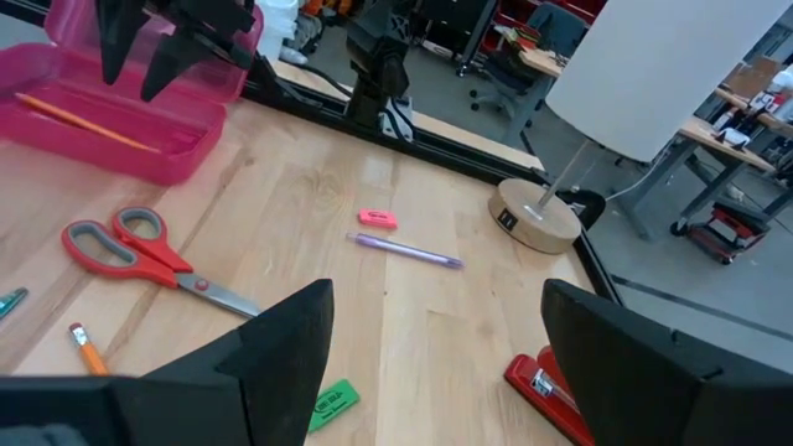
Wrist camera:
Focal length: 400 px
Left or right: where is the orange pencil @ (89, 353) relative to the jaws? Compared with the jaws, the orange pencil @ (89, 353) is off to the left.
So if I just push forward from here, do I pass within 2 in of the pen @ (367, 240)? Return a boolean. false
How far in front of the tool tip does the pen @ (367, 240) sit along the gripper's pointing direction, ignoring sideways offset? Projected onto the approach axis, the distance from the fingertips to the pen @ (367, 240) comes to 12.4 in.
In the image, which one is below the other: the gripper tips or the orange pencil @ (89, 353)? In the image, the orange pencil @ (89, 353) is below the gripper tips.
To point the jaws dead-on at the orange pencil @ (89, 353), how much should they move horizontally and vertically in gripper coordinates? In the gripper's own frame, pointing the fingers straight at the orange pencil @ (89, 353) calls for a shift of 8.4 in left and 4.5 in down.
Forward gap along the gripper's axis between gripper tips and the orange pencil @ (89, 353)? Counting only the direction the gripper points, the orange pencil @ (89, 353) is ahead of the jaw tips by 4.6 in.
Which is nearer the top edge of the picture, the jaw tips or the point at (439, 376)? The jaw tips are nearer the top of the picture than the point at (439, 376).
